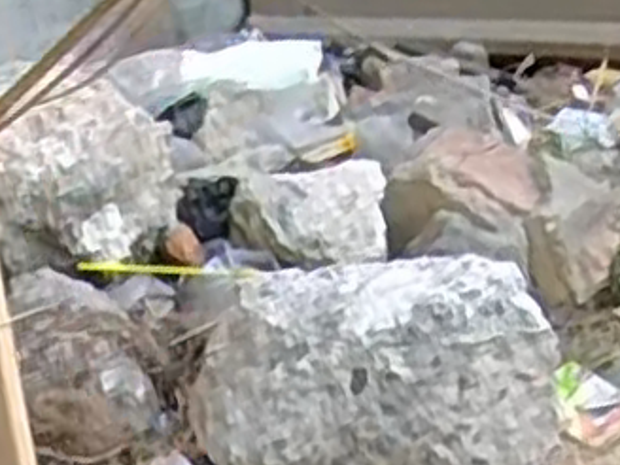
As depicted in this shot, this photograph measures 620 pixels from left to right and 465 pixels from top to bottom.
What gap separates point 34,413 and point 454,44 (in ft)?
3.58

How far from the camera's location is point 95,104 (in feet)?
4.66

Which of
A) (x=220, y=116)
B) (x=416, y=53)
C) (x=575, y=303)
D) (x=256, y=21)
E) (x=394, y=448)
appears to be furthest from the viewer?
(x=256, y=21)

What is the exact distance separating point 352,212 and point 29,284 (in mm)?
370

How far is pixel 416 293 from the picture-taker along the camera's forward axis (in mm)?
1107

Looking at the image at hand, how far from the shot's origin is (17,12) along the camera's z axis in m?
1.82

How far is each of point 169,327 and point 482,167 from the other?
409 mm

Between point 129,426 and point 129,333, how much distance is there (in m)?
0.11

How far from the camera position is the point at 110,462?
121.2 cm

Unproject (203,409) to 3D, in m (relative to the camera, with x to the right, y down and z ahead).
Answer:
(-0.107, 0.176, 1.233)

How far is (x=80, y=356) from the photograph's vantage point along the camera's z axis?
1.24m

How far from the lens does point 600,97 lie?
187.3 centimetres

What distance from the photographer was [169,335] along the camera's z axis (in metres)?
1.37

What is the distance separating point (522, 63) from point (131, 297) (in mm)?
838

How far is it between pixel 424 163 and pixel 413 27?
0.70 meters

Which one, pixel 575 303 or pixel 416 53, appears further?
pixel 416 53

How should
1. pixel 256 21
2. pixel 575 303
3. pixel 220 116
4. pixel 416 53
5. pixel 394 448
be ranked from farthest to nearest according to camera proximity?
pixel 256 21 > pixel 416 53 > pixel 220 116 > pixel 575 303 > pixel 394 448

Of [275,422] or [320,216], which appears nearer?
[275,422]

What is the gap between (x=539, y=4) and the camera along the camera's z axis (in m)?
2.04

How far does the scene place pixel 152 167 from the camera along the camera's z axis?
4.795 ft

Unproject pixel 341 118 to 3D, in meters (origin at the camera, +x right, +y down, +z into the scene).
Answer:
(0.044, -0.162, 1.742)

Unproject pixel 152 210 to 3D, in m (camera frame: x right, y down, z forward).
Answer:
(-0.182, -0.025, 1.423)

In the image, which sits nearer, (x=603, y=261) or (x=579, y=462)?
(x=579, y=462)
